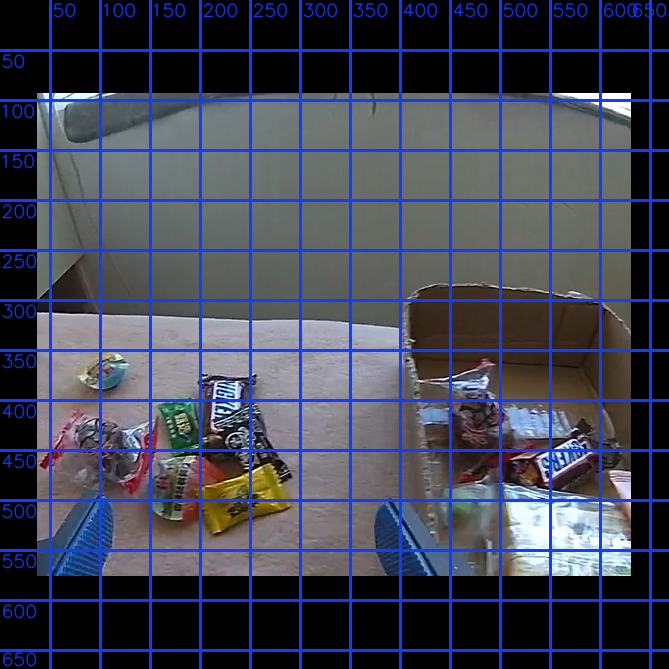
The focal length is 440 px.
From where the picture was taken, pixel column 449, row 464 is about 9.9 inches away.
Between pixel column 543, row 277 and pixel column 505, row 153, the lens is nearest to pixel column 505, row 153.
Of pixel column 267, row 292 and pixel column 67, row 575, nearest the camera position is pixel column 67, row 575.
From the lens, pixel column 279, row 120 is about 24.7 inches away.
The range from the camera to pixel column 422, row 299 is 11.7 inches.
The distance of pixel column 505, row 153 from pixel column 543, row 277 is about 9.3 inches.
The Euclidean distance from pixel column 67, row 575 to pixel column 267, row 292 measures 30.0 inches.
